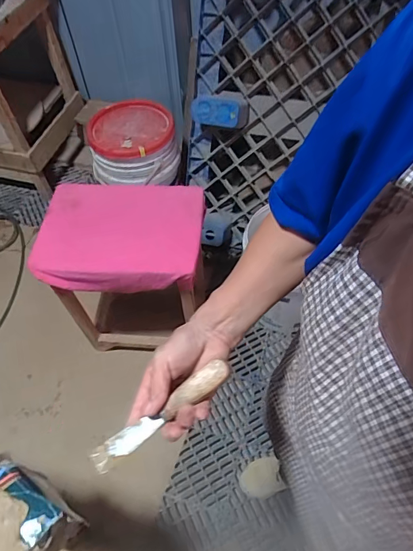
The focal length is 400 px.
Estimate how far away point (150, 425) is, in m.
0.398
